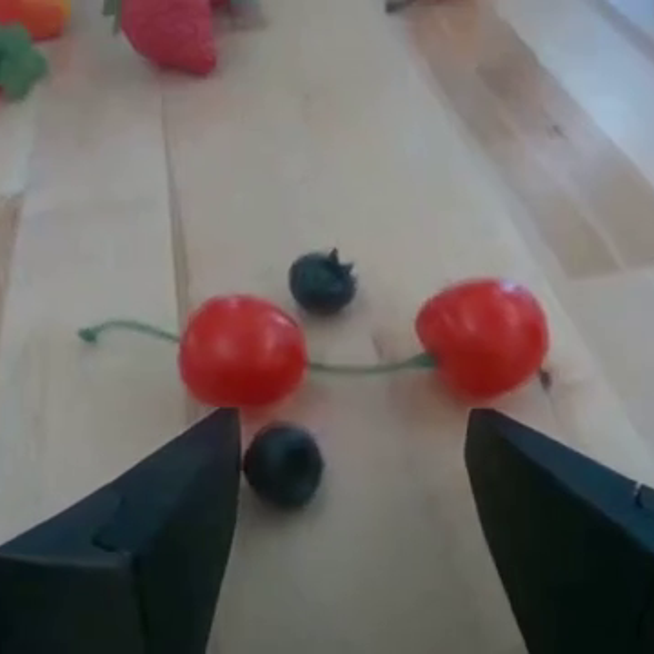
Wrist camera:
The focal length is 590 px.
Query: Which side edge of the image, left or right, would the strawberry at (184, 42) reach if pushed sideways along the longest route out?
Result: Right.
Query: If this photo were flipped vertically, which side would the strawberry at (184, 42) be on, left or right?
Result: Left.
